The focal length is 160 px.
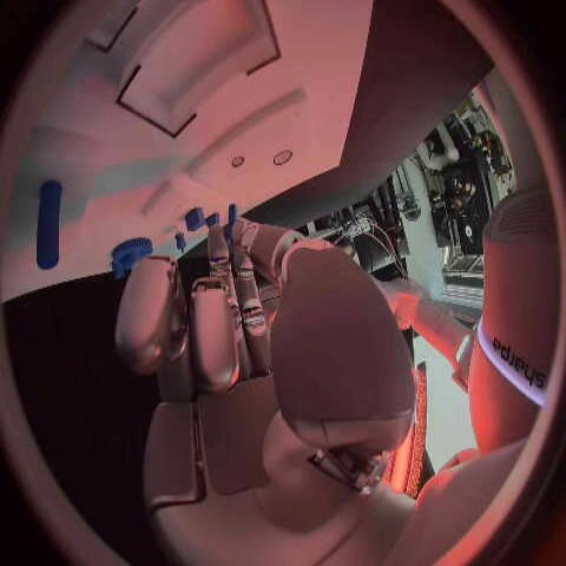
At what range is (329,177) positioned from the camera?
26.9cm

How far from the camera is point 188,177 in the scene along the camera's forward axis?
12.1cm

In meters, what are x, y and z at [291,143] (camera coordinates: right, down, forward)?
(0.013, -0.114, 0.138)

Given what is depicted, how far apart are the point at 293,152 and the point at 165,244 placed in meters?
0.224

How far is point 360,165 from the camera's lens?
0.257m

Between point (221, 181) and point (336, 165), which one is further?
point (336, 165)

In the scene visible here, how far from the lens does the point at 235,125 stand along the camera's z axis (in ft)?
0.311

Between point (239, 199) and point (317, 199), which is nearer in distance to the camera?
point (239, 199)

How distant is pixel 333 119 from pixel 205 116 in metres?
0.121

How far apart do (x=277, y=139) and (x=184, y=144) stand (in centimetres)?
8.1

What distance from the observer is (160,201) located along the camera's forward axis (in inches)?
5.00

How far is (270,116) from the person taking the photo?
9.6 cm

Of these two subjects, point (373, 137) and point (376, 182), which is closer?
point (373, 137)

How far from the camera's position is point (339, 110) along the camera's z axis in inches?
4.38

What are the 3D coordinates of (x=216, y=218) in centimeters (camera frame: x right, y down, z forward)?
(-8.9, -7.3, 20.8)

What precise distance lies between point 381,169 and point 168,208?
1.410ft

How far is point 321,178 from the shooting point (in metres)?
0.263
